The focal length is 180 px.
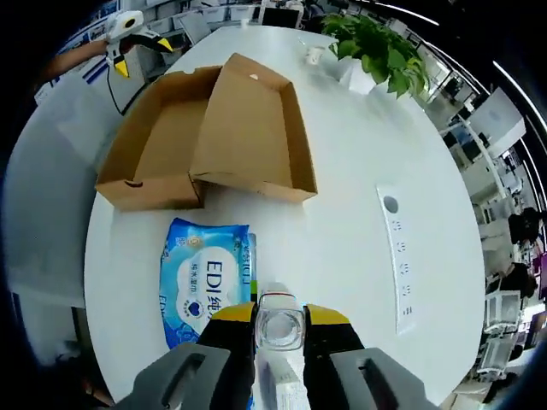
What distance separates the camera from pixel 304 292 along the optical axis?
0.235m

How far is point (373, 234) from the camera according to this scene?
0.285 m

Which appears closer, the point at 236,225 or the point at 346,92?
the point at 236,225

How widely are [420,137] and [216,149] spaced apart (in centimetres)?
68.4

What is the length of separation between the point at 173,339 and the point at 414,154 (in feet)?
2.202

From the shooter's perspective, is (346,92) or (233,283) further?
(346,92)

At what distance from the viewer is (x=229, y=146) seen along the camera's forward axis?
21.1 centimetres

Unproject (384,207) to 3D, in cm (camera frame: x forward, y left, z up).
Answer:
(30.9, -19.9, 2.4)

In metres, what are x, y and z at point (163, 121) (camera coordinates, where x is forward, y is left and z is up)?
(0.285, 0.251, 0.212)

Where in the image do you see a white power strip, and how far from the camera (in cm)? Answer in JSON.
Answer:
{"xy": [393, 256], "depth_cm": 27.8}

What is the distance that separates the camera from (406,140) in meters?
0.422

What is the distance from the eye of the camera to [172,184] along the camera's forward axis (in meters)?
0.173

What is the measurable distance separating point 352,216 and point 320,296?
141 mm

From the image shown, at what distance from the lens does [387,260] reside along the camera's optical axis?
27.4 centimetres

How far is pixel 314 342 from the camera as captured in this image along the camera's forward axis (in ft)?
0.208

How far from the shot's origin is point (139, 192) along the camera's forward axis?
175 millimetres

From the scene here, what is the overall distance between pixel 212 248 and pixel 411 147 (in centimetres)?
58.7

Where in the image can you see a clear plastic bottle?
(279,335)

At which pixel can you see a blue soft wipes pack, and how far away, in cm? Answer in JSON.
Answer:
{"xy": [205, 278], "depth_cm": 18.5}

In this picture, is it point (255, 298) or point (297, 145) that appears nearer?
point (255, 298)
